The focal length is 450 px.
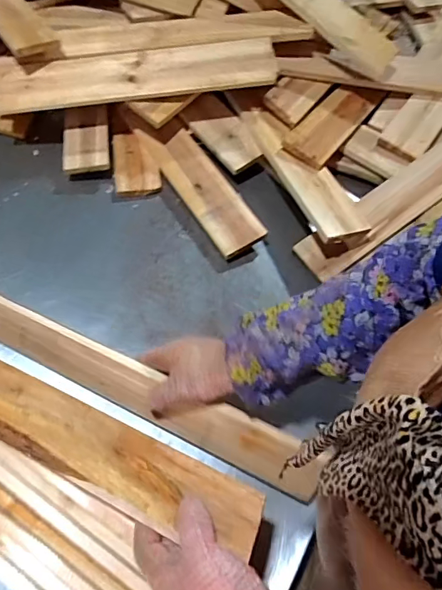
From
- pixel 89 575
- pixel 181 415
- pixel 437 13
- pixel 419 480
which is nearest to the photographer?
pixel 419 480

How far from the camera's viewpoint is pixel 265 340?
1.636ft

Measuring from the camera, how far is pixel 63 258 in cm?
72.1

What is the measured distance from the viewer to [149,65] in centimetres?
73.5

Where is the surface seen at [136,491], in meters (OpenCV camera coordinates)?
(-0.082, 0.182, 0.428)

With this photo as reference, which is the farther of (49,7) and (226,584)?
(49,7)

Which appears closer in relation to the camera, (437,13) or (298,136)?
(298,136)

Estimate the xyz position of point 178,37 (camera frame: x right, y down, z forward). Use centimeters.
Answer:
(-7.8, -45.1, 75.6)

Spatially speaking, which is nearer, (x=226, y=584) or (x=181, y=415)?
(x=226, y=584)

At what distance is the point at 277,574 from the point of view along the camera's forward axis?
21.81 inches

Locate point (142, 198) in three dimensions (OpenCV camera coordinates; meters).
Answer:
(-0.142, -0.172, 0.776)

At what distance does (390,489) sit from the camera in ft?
0.766

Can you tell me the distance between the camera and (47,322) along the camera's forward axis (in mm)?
578

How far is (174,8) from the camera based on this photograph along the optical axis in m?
0.802

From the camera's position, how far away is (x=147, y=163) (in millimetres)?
794

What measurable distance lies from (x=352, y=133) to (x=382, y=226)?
193 millimetres

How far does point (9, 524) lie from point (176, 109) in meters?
0.642

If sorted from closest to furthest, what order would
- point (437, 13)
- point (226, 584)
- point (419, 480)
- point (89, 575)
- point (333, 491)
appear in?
point (419, 480) < point (333, 491) < point (226, 584) < point (89, 575) < point (437, 13)

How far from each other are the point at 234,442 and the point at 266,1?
2.474 feet

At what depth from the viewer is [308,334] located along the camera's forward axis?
1.535 ft

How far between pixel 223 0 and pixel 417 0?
0.478 meters

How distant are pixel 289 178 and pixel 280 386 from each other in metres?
0.358

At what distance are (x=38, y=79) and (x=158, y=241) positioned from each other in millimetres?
345
